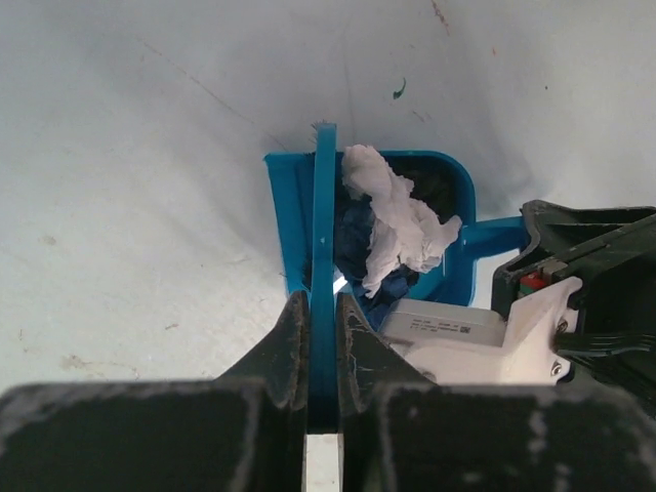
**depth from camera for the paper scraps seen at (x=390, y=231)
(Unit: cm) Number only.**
20.8

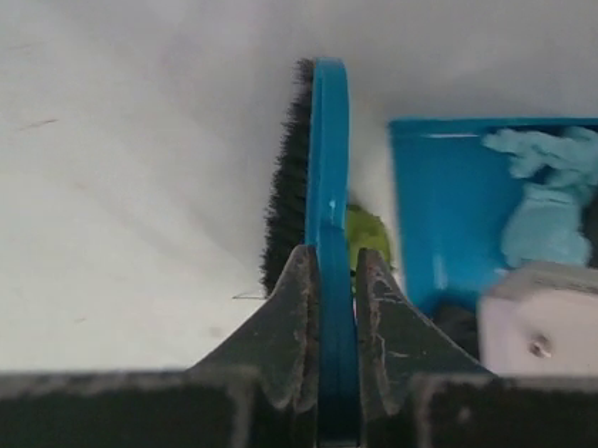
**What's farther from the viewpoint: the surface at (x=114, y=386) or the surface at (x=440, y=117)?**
surface at (x=440, y=117)

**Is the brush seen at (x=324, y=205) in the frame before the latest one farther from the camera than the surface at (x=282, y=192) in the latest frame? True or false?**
False.

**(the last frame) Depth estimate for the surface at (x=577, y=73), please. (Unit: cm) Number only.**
24.5

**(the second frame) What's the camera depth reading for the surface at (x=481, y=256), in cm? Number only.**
25.7

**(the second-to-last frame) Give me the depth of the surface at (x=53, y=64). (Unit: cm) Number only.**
20.5

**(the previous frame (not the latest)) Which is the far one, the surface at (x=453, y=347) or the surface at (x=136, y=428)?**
surface at (x=453, y=347)

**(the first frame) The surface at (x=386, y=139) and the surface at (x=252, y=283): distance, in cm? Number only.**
11.5

